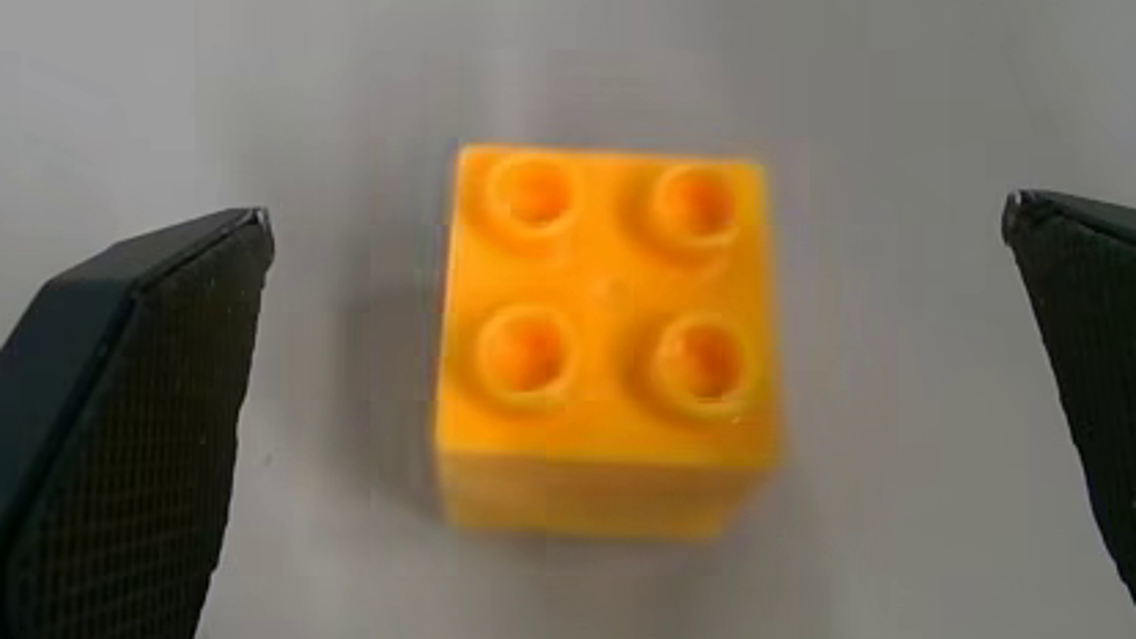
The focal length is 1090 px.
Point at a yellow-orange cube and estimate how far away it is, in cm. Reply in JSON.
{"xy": [610, 407], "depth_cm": 10.9}
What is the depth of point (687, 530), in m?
0.128
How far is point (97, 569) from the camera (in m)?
0.064
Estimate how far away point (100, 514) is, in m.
0.064
